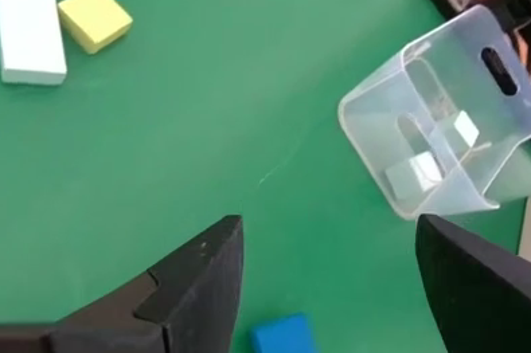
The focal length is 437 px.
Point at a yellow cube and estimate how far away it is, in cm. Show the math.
Location: (94, 17)
Edge pixels: (70, 34), (115, 0)
Apparent size = sqrt((115 - 70)**2 + (34 - 0)**2) = 56 px
Real size ~ 3.3 cm
Depth = focal length * real size / apparent size = 437 * 3.3 / 56 = 25.8 cm
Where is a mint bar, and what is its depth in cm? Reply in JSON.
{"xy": [27, 24], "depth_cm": 22.4}
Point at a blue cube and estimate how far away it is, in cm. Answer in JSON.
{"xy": [285, 349], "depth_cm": 24.6}
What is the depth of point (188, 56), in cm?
29.6
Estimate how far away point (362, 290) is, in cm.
32.1
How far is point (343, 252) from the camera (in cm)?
32.2
